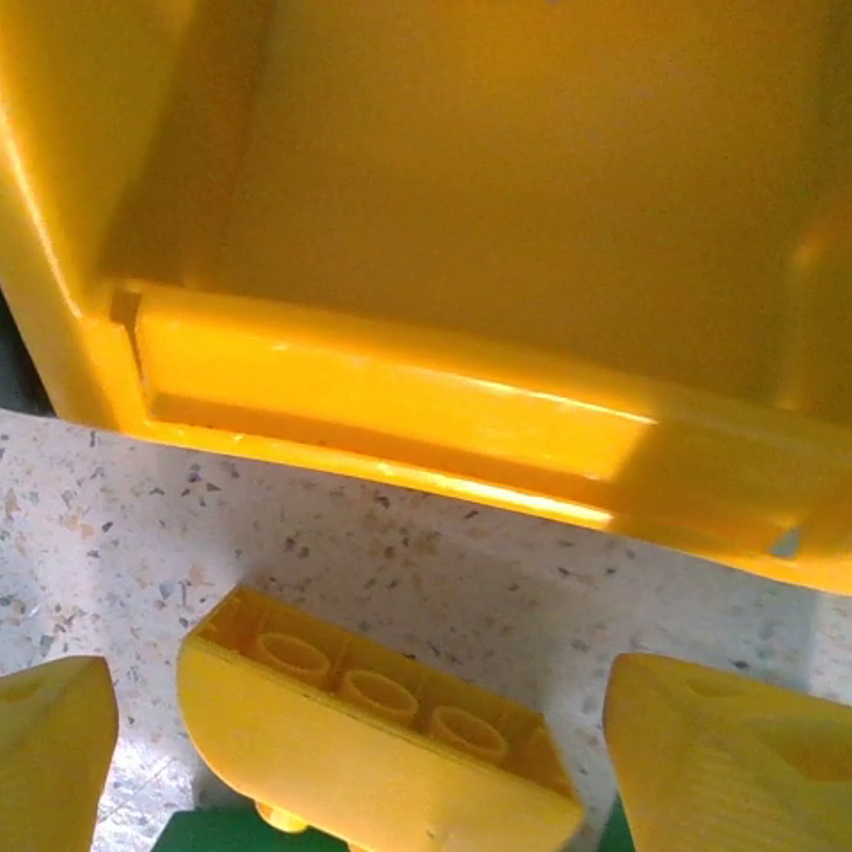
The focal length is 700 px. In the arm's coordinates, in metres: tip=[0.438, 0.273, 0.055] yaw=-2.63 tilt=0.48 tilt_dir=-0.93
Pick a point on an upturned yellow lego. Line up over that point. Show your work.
Upturned yellow lego: at (373, 737)
Where the gripper would land: (372, 619)
Offset right in the image ≈ 0.001 m
Offset up in the image ≈ -0.010 m
Image right, in the arm's axes = (cos(yaw), sin(yaw)) = (cos(-2.63), sin(-2.63)) = (-0.872, -0.490)
Image up, in the arm's axes = (-sin(yaw), cos(yaw)) = (0.490, -0.872)
Move = offset right · image right + offset up · image up = 0.001 · (-0.872, -0.490) + (-0.010) · (0.490, -0.872) = (-0.006, 0.008) m
Goal = tip + move = (0.438, 0.273) + (-0.006, 0.008) = (0.432, 0.281) m
Distance to move = √((-0.006)² + 0.008²) = 0.010 m
Lined up already (within 0.02 m)? 0.010 < 0.02, so yes
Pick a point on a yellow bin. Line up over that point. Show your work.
Yellow bin: at (489, 213)
Where the gripper would land: (372, 619)
Offset right in the image ≈ 0.022 m
Offset up in the image ≈ 0.074 m
Image right, in the arm's axes = (cos(yaw), sin(yaw)) = (cos(-2.63), sin(-2.63)) = (-0.872, -0.490)
Image up, in the arm's axes = (-sin(yaw), cos(yaw)) = (0.490, -0.872)
Move = offset right · image right + offset up · image up = 0.022 · (-0.872, -0.490) + 0.074 · (0.490, -0.872) = (0.017, -0.075) m
Goal = tip + move = (0.438, 0.273) + (0.017, -0.075) = (0.455, 0.198) m
Distance to move = √(0.017² + (-0.075)²) = 0.077 m
Lined up already (within 0.02 m)? 0.077 ≥ 0.02, so no
